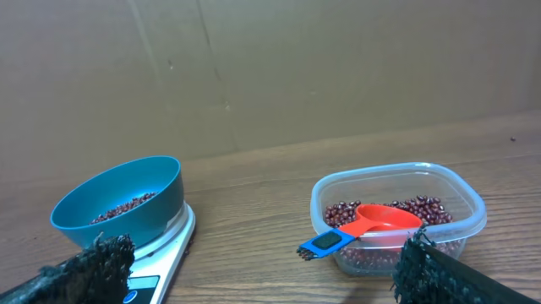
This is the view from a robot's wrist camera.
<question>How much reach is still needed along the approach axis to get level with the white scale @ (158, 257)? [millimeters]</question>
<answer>~187 mm.</answer>
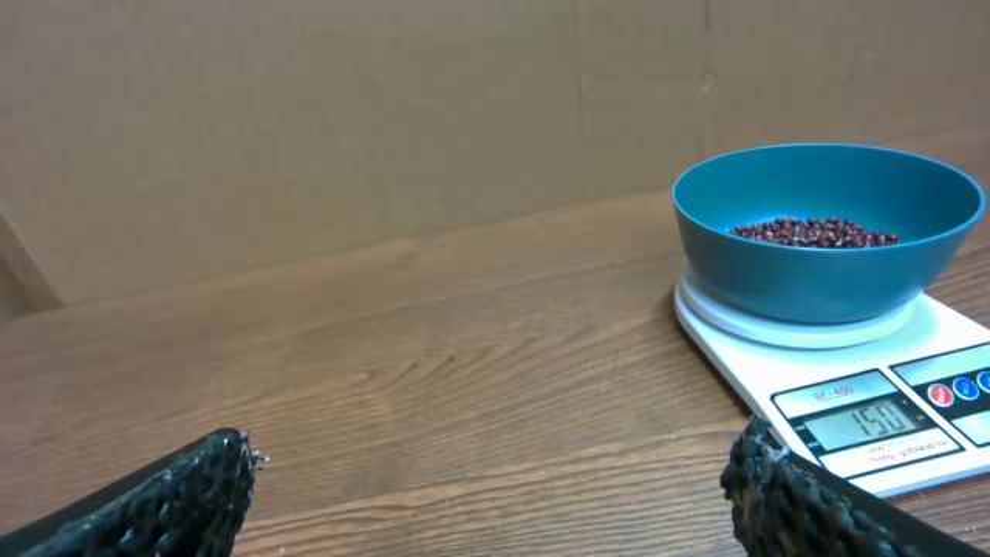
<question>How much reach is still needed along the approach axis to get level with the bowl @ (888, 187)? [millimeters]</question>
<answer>~269 mm.</answer>
